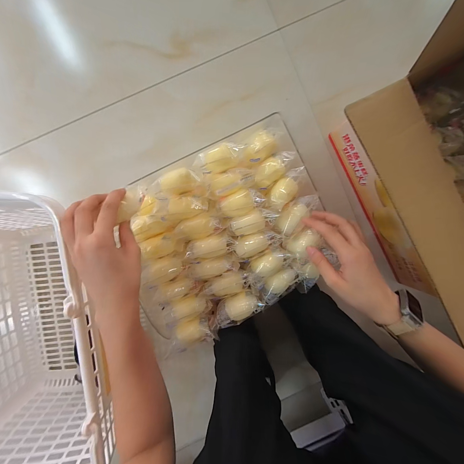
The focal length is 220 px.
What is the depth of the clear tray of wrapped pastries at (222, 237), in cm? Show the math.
Opposite edges: (141, 290), (318, 197)
Actual size ≈ 33.1 cm
Apparent size = √((318 - 141)² + (290 - 197)²) = 200 px
Distance from the camera = focal length × actual size / apparent size = 220 × 33.1 / 200 = 36.4 cm
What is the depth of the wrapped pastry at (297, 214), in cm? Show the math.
Opposite edges: (314, 194), (283, 237)
Actual size ≈ 8.8 cm
Apparent size = √((314 - 283)² + (237 - 194)²) = 53 px
Distance from the camera = focal length × actual size / apparent size = 220 × 8.8 / 53 = 36.5 cm
